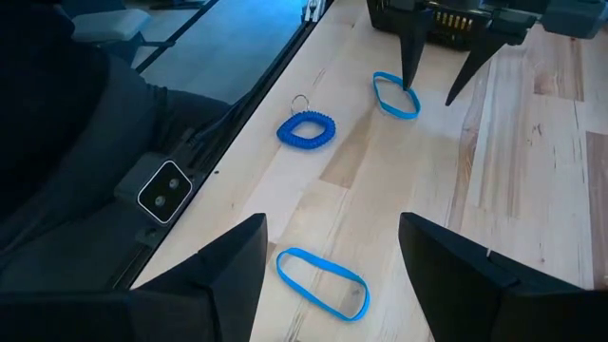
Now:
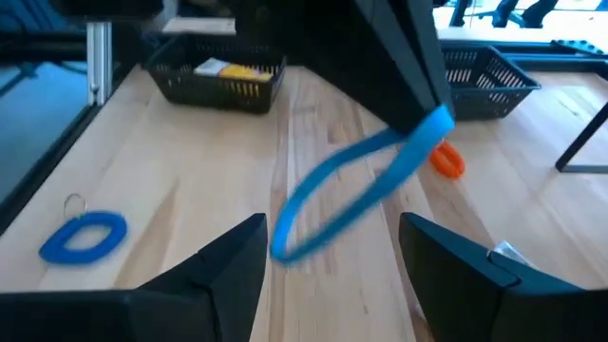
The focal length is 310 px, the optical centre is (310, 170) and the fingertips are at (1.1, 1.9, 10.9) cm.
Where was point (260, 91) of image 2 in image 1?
[473, 25]
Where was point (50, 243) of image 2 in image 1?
[283, 128]
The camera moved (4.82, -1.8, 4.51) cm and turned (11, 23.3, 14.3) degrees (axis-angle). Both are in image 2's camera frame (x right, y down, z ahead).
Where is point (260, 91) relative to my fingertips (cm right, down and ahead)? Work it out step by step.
In image 1: (473, 25)
Lens distortion: small
Corrected for the turn = (473, 25) rotated by (-11, -23.3, -14.3) degrees = (303, 87)
Parallax in x = 303 - 260 = 43 px
Pixels from centre = 303 - 310 = -7 px
Depth = (focal length · move right - pixels from centre · move ahead) / parallax = (310 · 4.82 - (-7) · 4.51) / 43 = (1494.2 - (-31.57)) / 43 = 1525.77 / 43 = 35.5 cm
Right of the camera = (x - centre x) · depth / focal length = (260 - 310) · 35.5 / 310 = -5.7 cm
Down from the camera = (y - centre y) · depth / focal length = (91 - 170) · 35.5 / 310 = -9.0 cm
Offset = (right, down, depth) - fingertips = (-5.7, -9.0, 35.5) - (1.1, 1.9, 10.9) = (-6.8, -10.9, 24.6) cm
Between the fingers? no
